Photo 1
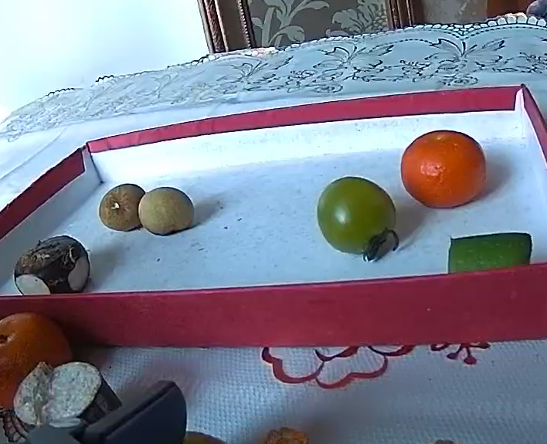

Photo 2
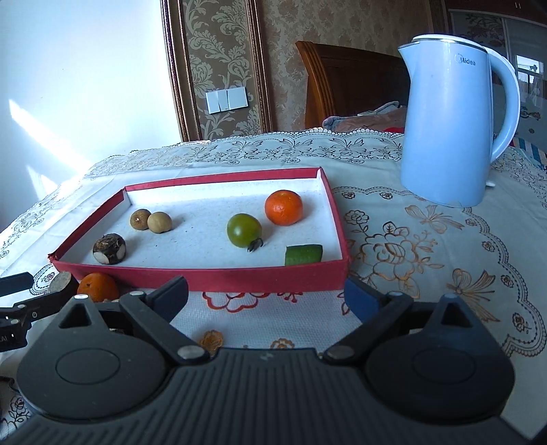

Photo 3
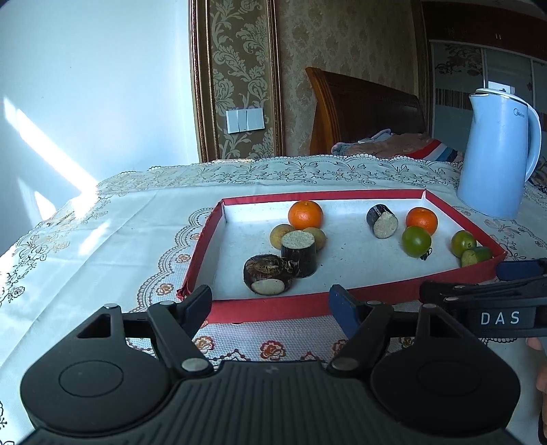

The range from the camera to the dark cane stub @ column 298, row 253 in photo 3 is 0.227 meters.
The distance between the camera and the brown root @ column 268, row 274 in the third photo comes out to 0.209 meters.
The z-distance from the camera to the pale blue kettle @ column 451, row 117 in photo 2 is 0.241 meters.
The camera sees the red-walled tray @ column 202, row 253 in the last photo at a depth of 0.240 meters.
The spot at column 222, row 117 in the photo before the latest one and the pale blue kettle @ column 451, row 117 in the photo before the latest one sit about 0.884 meters from each other.
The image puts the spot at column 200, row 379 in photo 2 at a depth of 0.046 meters.
